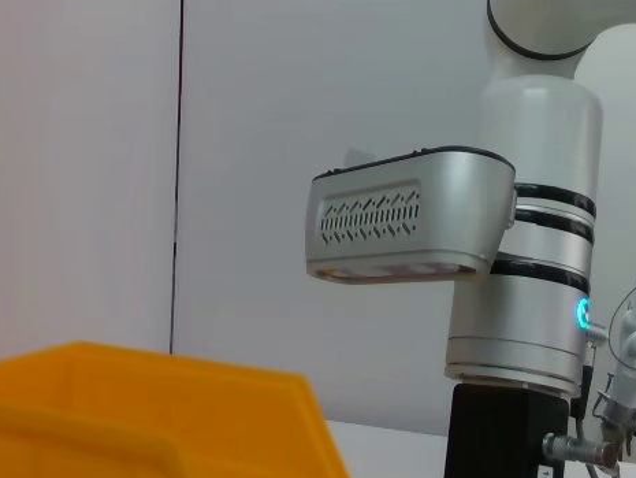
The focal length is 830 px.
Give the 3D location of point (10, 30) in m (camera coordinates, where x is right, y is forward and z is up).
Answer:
(-0.227, 0.614, 0.154)

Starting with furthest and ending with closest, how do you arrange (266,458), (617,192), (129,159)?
(617,192) > (129,159) > (266,458)

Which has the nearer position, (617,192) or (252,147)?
(252,147)

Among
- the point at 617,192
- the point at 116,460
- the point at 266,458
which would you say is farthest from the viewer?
the point at 617,192

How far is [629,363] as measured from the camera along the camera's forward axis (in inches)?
73.21

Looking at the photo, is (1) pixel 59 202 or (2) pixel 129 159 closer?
(1) pixel 59 202

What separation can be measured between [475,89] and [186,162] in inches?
12.17

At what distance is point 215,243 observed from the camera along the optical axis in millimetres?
881

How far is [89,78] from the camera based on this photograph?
72.0cm

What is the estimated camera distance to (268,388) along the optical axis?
0.52 metres

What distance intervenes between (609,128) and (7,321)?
7.469 ft

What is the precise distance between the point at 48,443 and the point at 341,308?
451 mm

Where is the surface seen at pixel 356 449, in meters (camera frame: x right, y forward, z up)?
(0.034, 0.749, -0.187)

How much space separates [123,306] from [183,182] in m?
0.16

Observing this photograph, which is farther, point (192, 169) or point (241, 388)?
point (192, 169)

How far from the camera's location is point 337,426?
811 millimetres

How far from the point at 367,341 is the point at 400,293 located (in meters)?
0.06

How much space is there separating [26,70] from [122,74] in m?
0.14

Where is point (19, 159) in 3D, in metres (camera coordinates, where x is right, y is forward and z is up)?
(-0.226, 0.634, 0.060)

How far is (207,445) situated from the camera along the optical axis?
1.755 ft

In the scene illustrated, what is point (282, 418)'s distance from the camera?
0.51 m

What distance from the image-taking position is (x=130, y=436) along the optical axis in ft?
1.32

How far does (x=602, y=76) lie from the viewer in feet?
8.38
